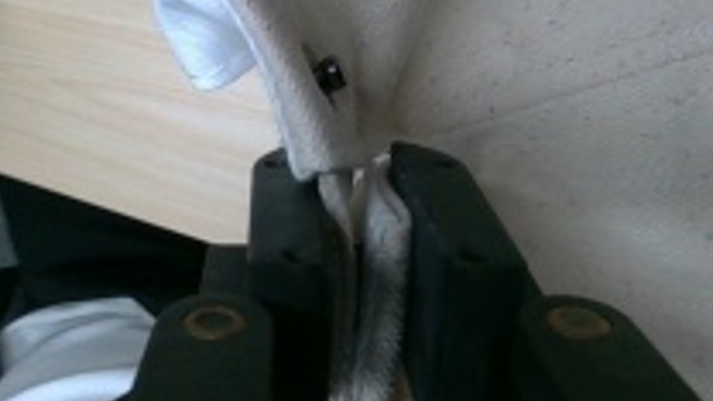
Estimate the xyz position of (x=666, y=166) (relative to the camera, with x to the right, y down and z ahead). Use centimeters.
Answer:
(6.3, -0.7, 15.9)

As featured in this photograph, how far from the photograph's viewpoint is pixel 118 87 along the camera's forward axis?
38.7cm

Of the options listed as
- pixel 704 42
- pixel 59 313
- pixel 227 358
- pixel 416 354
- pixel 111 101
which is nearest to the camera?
pixel 227 358

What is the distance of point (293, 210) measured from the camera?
9.0 cm

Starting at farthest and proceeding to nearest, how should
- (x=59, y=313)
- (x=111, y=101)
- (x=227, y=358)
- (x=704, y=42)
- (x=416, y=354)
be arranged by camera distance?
(x=59, y=313) → (x=111, y=101) → (x=704, y=42) → (x=416, y=354) → (x=227, y=358)

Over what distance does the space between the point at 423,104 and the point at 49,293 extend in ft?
1.51

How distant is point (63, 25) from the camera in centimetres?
38.9

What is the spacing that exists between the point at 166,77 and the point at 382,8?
26.1 centimetres

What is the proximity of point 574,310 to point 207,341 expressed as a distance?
37 mm

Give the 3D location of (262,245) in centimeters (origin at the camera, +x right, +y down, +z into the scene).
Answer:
(-1.1, 0.5, 8.3)

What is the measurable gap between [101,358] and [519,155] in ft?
1.13

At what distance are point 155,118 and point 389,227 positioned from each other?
31.4 centimetres

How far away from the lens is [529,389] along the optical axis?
73 mm

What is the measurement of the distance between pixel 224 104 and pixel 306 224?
28.7cm

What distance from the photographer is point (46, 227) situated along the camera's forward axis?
0.53m

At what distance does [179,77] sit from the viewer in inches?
14.55

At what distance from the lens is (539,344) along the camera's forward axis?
7.2 cm

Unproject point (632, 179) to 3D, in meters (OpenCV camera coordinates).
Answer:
(0.056, -0.005, 0.160)

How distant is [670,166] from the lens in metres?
0.16

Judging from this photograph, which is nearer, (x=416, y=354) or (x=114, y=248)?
(x=416, y=354)

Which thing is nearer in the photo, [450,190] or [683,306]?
[450,190]

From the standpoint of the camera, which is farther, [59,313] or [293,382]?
[59,313]

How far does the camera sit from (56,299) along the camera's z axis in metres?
0.53
